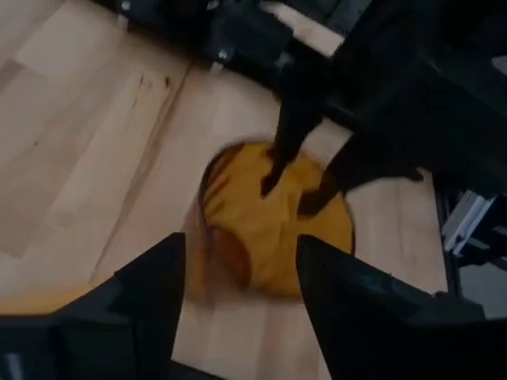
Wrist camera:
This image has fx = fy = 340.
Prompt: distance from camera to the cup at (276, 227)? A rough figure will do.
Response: 9 in

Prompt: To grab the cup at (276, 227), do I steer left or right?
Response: right

